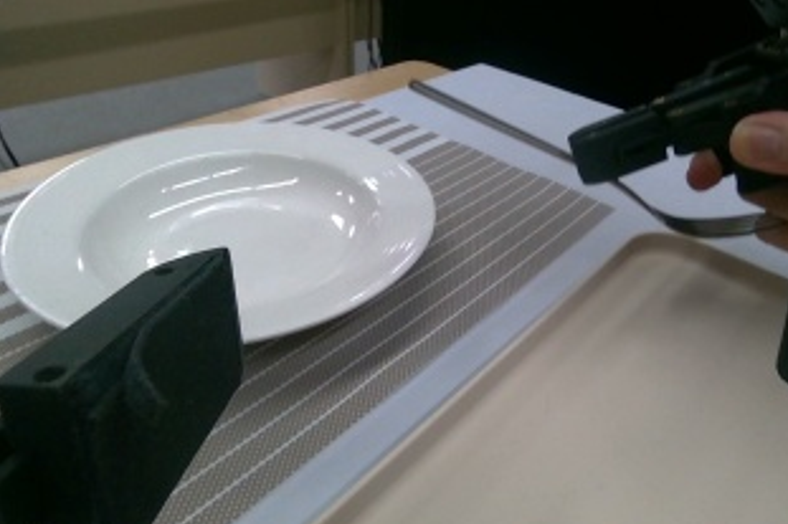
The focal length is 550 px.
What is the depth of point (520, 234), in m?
0.360
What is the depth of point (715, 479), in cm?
22.1
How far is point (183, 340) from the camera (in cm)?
7.4
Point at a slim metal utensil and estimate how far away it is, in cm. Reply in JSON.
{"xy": [748, 224], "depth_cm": 28.7}
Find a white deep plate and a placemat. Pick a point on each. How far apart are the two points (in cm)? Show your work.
White deep plate: at (287, 193), depth: about 35.6 cm
Placemat: at (323, 375), depth: about 25.1 cm
Gap in the image plane: about 10.7 cm
Depth gap = 35.6 - 25.1 = 10.5 cm
Straight-line distance = sqrt(gap in the image plane^2 + depth gap^2) = sqrt(10.7^2 + 10.5^2) = 15.0 cm
